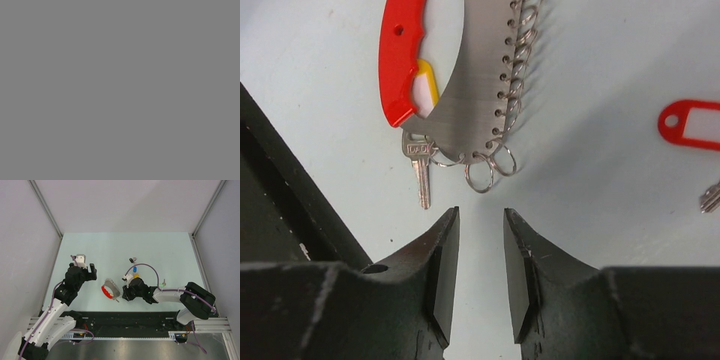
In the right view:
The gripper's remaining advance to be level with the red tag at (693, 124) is 2.8 cm.
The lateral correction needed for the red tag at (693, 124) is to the right.
